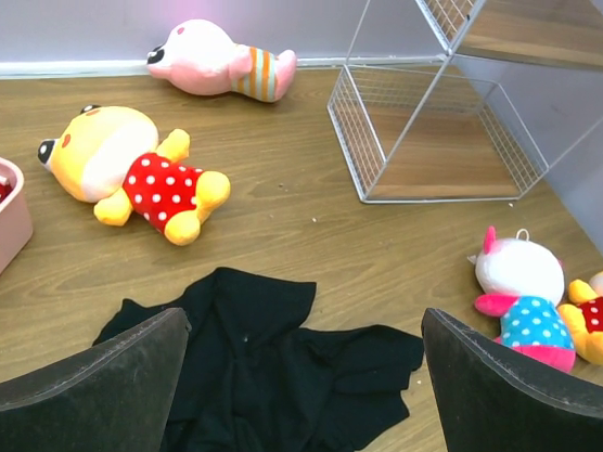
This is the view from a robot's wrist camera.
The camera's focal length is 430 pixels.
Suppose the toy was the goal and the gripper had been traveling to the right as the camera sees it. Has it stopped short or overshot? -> Overshot
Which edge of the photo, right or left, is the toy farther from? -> Right
